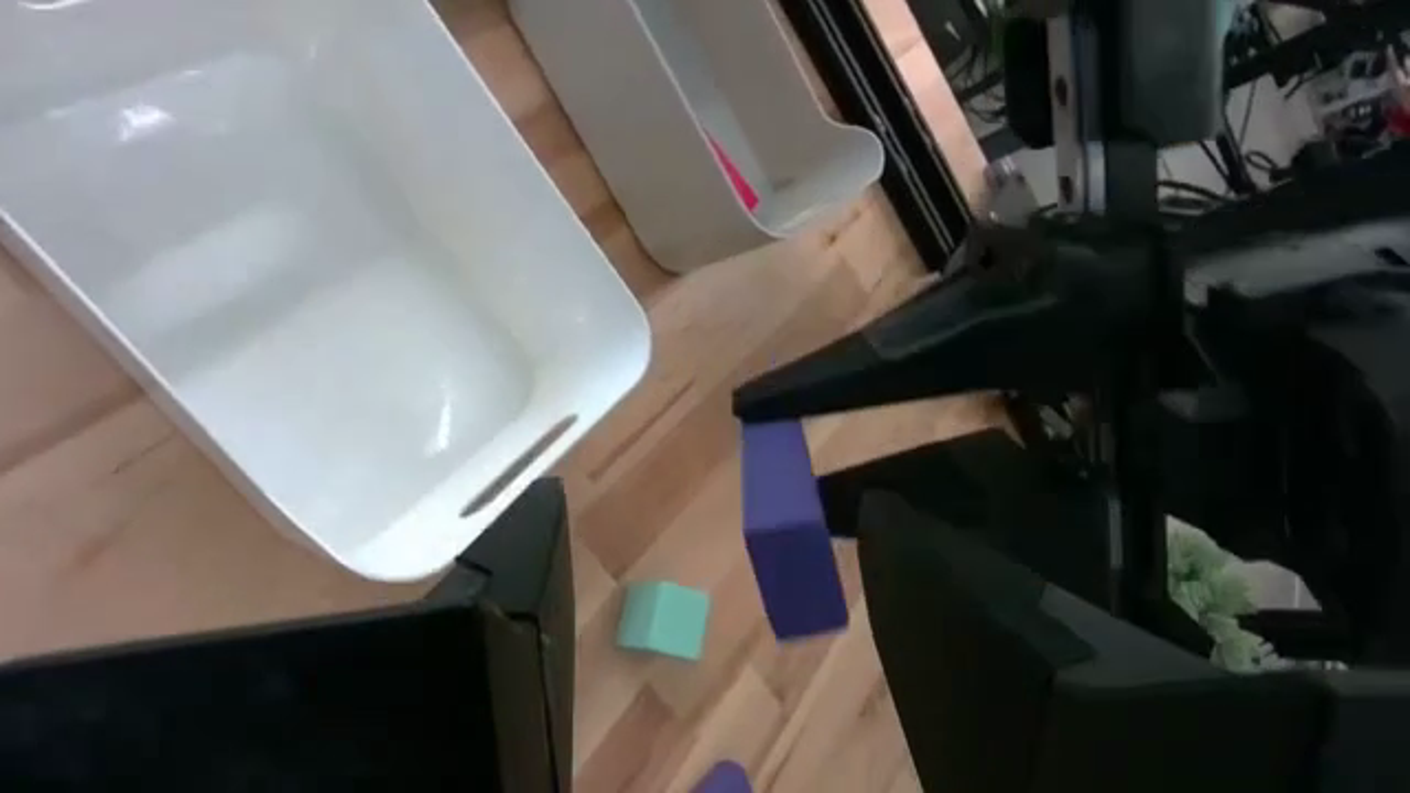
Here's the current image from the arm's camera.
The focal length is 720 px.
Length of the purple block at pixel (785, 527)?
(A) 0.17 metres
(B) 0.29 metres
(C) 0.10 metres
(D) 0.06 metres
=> (D)
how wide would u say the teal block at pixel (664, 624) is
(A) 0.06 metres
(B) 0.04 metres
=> (B)
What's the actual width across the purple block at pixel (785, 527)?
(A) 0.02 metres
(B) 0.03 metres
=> (A)
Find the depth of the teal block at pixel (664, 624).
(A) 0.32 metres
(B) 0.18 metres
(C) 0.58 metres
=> (A)
